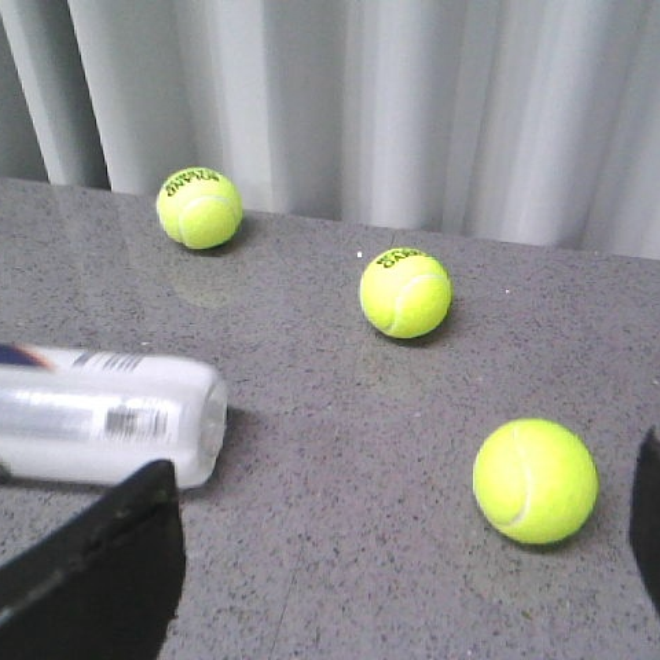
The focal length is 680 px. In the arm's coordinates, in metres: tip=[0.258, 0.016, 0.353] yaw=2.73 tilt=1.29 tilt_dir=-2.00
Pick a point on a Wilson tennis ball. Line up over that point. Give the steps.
Wilson tennis ball: at (534, 473)
Where the gripper would land: below the image
Gap right in the image ~ 0.079 m
Gap up in the image ~ 0.159 m
Image right, in the arm's axes = (cos(yaw), sin(yaw)) = (cos(2.73), sin(2.73)) = (-0.916, 0.400)
Image up, in the arm's axes = (-sin(yaw), cos(yaw)) = (-0.400, -0.916)
Move = gap right * image right + gap up * image up = 0.079 * (-0.916, 0.400) + 0.159 * (-0.400, -0.916) = (-0.136, -0.114) m
New position = tip + move = (0.258, 0.016) + (-0.136, -0.114) = (0.122, -0.098) m
Distance to move = sqrt((-0.136)**2 + (-0.114)**2) = 0.177 m
Lined up before moving (within 0.02 m)? 0.177 >= 0.02, so no
